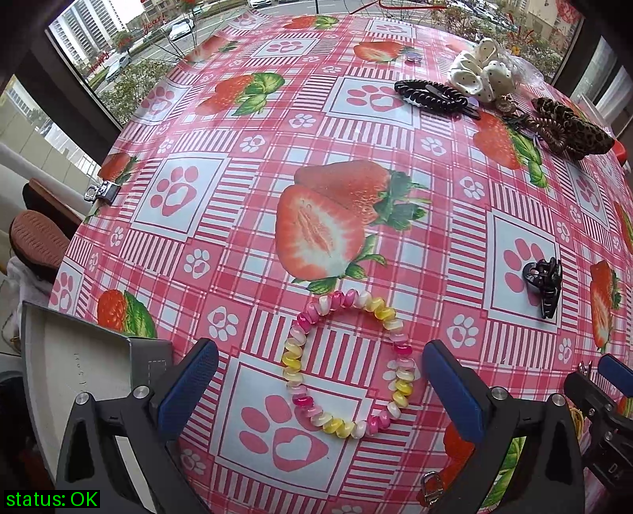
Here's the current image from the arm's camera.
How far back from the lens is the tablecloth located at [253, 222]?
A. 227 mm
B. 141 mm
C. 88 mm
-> B.
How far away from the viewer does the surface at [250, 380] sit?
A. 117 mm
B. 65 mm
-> A.
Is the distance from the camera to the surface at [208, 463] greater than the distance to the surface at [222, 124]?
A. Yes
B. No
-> B.
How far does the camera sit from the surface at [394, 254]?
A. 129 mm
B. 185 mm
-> A.
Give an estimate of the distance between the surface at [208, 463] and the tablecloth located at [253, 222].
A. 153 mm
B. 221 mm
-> A.
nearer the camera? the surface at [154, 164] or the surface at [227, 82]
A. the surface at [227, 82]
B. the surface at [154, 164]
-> B.
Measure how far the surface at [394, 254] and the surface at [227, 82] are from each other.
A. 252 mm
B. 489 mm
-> A.
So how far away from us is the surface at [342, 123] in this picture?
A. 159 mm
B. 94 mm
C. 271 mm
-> A.
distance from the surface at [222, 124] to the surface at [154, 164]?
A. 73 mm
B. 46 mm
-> A.
